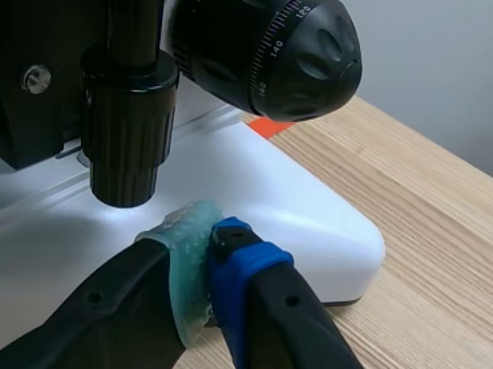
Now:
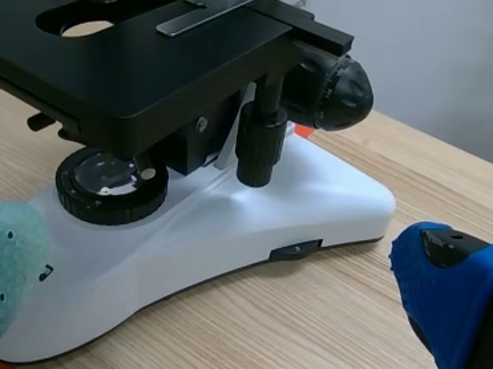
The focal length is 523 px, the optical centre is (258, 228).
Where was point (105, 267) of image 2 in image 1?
out of view
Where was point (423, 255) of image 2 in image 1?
on the gripper
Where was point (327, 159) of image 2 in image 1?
[286, 169]
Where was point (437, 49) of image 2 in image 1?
[466, 58]
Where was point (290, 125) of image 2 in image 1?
[228, 108]
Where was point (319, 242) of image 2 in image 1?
hidden
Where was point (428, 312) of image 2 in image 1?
on the gripper
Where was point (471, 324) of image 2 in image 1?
on the gripper
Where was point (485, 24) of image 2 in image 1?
out of view
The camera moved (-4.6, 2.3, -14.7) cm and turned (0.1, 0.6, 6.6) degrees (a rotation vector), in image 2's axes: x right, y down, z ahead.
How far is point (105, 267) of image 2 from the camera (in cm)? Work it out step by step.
Same point in image 1: out of view, so can't triangulate
Depth ≈ 28.5 cm
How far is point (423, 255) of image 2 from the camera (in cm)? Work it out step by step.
Same point in image 1: it moves with the camera, so can't triangulate
Depth ≈ 11.3 cm
